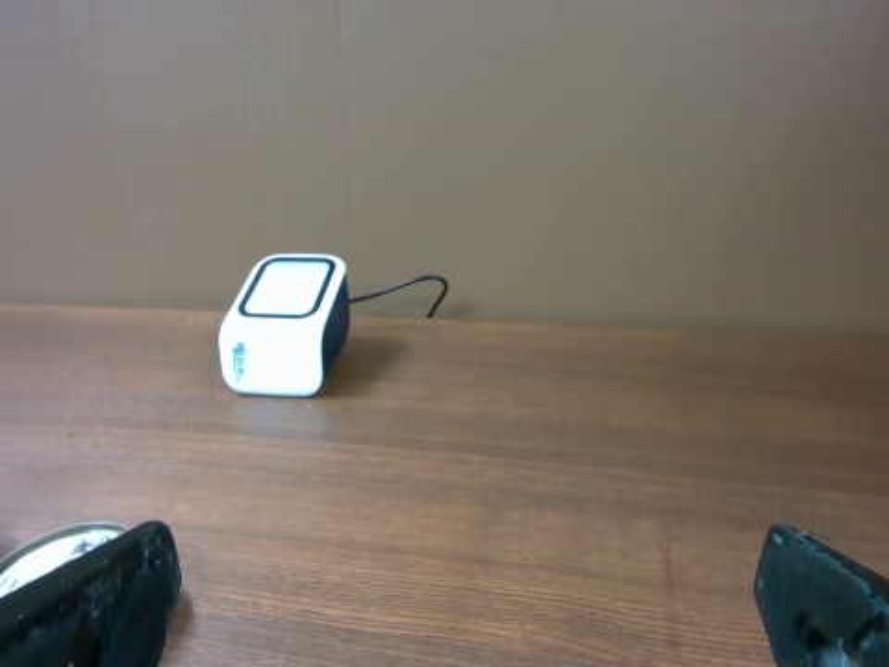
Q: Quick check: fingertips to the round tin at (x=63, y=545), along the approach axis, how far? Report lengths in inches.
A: 6.4
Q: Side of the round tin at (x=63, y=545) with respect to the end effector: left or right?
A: left
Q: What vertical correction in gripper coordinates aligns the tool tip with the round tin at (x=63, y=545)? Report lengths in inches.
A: down by 6.3
